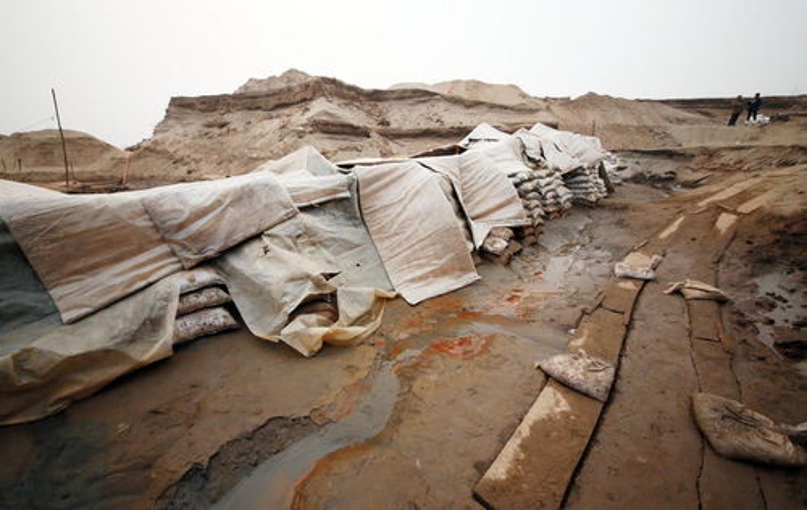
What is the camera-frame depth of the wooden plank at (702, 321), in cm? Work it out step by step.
Opposite edges: (703, 300), (703, 339)
Physical size across the line of sight ≈ 34.1 cm
Size in pixels = 339 - 300 = 39 px
Focal length ≈ 320 px
Depth = focal length * physical size / size in pixels = 320 * 34.1 / 39 = 279.8 cm
